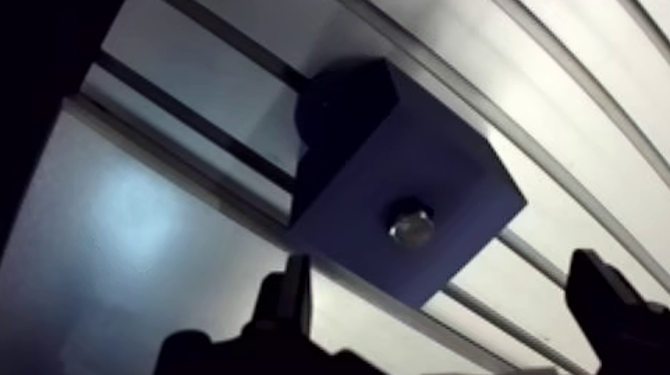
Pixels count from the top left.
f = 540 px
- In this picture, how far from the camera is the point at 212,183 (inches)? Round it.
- 12in
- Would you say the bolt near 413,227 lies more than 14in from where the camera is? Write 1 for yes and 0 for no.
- 0
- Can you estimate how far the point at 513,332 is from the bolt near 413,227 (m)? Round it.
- 0.19m
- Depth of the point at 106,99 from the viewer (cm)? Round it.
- 27cm
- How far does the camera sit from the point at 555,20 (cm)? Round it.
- 25cm
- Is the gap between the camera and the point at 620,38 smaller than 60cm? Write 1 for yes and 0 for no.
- 1
